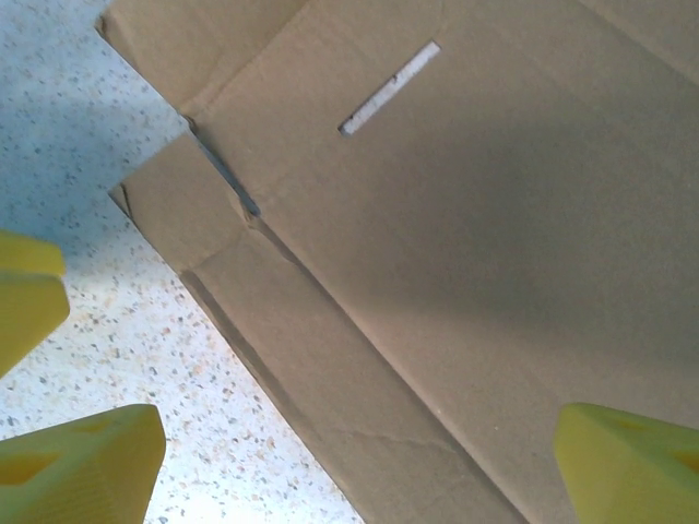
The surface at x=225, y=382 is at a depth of 19.0 centimetres.
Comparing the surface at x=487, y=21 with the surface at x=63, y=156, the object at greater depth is the surface at x=63, y=156.
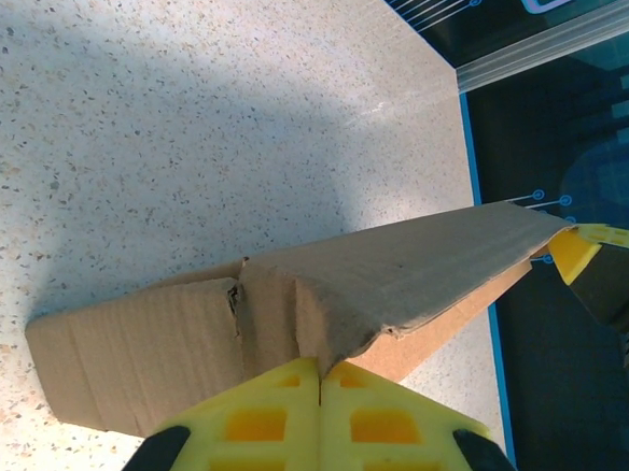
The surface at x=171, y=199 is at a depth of 27.7 centimetres.
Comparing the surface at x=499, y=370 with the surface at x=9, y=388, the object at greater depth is the surface at x=499, y=370.
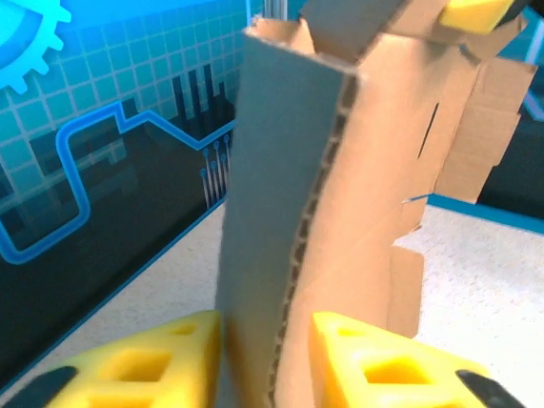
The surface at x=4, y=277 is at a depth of 46.5 centimetres.
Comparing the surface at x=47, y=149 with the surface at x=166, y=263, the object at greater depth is the surface at x=166, y=263.
